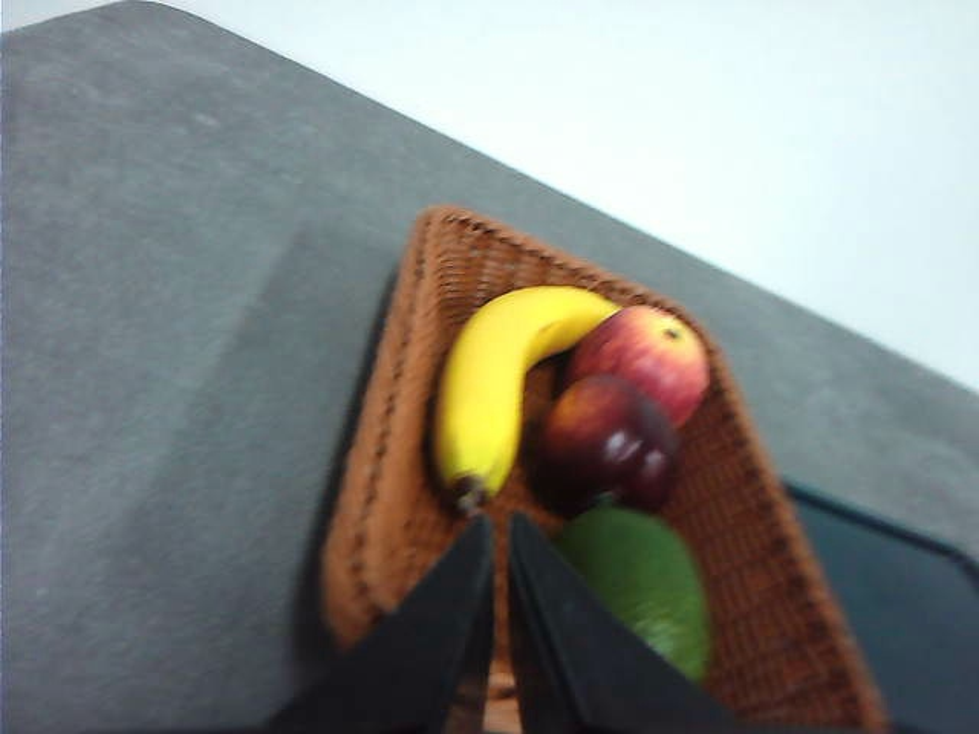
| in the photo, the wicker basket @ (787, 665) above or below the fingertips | Below |
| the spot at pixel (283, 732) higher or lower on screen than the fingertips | Lower |
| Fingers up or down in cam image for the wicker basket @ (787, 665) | Down |
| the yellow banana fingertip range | 10 in |
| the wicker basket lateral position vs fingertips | Right: 4 in |
